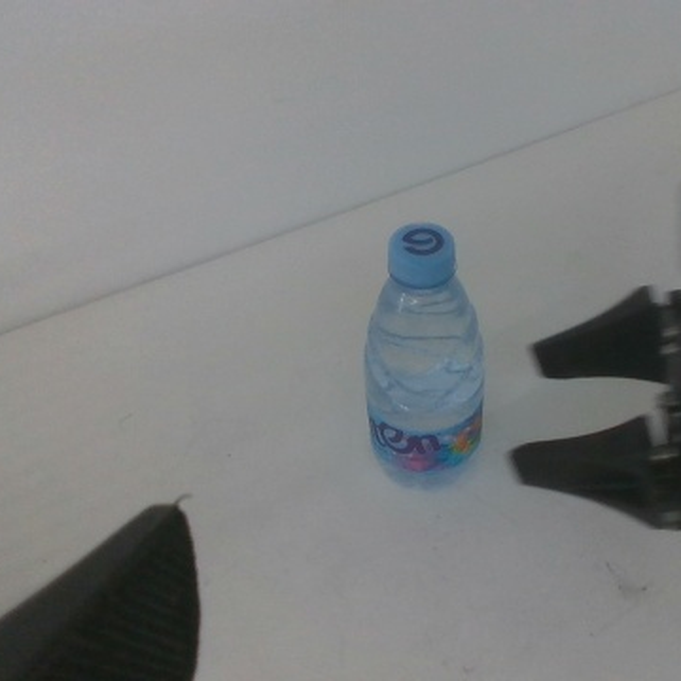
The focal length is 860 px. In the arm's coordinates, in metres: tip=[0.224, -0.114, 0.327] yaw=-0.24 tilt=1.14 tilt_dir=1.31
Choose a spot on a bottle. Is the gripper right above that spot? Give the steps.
Bottle: pixel (428, 360)
Where the gripper would land: below the picture
Error right in the picture ≈ 0.004 m
Error up in the picture ≈ 0.227 m
Picture right, in the arm's axes = (cos(yaw), sin(yaw)) = (cos(-0.24), sin(-0.24)) = (0.971, -0.238)
Picture up, in the arm's axes = (-sin(yaw), cos(yaw)) = (0.238, 0.971)
Move = error right · picture right + error up · picture up = 0.004 · (0.971, -0.238) + 0.227 · (0.238, 0.971) = (0.058, 0.219) m
New position = tip + move = (0.224, -0.114) + (0.058, 0.219) = (0.282, 0.105) m
Length of the move = √(0.058² + 0.219²) = 0.227 m
Lined up (within 0.02 m)? 0.227 ≥ 0.02, so no
